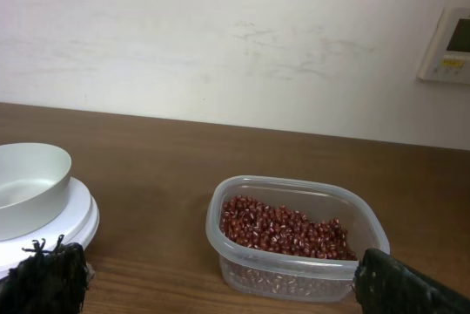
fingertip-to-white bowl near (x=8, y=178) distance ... 33.0 cm
